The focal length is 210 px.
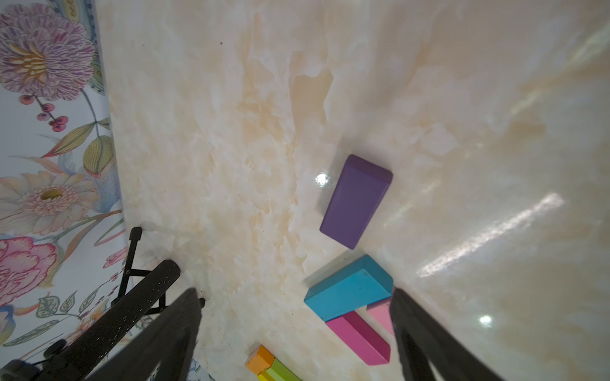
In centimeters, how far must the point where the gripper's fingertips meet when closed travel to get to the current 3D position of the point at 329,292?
10.9

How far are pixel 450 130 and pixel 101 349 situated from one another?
0.42 metres

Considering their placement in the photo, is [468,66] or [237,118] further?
[237,118]

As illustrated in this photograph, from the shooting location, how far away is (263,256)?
0.24m

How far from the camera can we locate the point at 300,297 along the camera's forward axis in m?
0.24

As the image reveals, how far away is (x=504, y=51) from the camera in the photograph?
9.3 centimetres

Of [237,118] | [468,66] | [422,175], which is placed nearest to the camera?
[468,66]

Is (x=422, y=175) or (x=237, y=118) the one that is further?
(x=237, y=118)

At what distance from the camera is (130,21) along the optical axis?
0.598 ft

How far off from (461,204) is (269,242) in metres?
0.17

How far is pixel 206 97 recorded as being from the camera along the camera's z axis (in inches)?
7.07

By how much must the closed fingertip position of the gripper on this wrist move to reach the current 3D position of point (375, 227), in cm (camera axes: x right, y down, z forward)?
(5.6, -2.0, 6.4)

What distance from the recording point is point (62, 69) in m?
0.23

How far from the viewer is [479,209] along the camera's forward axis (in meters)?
0.12

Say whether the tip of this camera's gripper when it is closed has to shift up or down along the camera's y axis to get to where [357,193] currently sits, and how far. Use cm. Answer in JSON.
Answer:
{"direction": "up", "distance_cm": 4.5}

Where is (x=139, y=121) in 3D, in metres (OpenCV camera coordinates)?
(-0.179, -0.065, 0.239)

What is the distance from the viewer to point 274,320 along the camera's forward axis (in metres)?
0.29

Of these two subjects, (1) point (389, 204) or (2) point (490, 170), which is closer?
(2) point (490, 170)

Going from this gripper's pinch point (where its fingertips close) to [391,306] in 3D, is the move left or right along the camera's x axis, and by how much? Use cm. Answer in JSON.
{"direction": "right", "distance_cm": 4.1}

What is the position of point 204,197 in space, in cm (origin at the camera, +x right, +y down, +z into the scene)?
(-10.8, 1.3, 24.4)

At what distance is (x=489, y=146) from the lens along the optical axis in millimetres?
109

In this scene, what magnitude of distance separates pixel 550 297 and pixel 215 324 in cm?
45.2

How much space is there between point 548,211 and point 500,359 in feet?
0.39

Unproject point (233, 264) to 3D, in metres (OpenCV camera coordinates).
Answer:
(-0.085, 0.097, 0.277)

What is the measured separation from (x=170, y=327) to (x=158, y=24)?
20.4cm

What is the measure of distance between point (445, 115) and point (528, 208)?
0.06 metres

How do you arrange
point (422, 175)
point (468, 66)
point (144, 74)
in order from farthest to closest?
1. point (144, 74)
2. point (422, 175)
3. point (468, 66)
